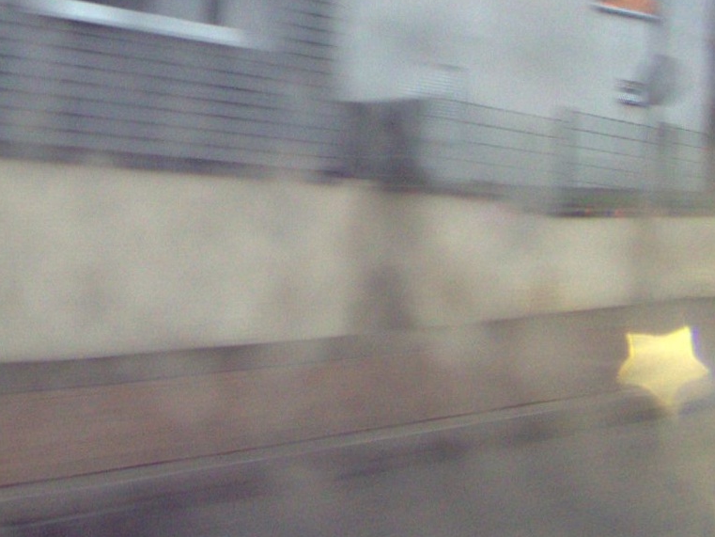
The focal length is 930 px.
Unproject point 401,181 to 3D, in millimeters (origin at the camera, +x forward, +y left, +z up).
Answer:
(9729, -411, 851)

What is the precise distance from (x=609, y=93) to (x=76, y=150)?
11.6 meters

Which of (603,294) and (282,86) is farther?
(603,294)

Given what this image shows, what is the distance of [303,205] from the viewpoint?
8196 mm

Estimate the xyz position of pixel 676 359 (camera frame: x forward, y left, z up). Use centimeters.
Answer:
(830, -248, -68)

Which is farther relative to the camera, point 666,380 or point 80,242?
point 666,380

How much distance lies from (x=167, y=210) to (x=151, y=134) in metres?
0.59

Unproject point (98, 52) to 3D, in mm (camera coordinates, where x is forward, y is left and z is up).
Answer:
(6817, 1982, 1591)

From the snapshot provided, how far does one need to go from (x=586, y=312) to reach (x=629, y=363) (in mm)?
3277

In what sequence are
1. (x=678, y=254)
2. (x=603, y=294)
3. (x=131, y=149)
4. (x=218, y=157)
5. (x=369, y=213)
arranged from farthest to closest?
(x=678, y=254) → (x=603, y=294) → (x=369, y=213) → (x=218, y=157) → (x=131, y=149)

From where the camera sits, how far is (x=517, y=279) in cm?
1060

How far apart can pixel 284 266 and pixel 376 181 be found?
2.26 metres

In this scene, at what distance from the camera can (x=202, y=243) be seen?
755 cm

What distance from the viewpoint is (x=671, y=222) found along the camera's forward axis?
1304cm

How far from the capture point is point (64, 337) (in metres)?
6.77

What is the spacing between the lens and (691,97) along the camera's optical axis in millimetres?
17633

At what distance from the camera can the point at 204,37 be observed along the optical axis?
7499 mm

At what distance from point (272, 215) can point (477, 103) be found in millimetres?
7502

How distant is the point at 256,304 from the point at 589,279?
5089 millimetres

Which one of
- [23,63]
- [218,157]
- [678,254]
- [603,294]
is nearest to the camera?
[23,63]

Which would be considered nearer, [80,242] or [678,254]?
[80,242]

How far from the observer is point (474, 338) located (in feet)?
29.7

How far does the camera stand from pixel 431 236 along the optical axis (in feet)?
31.1
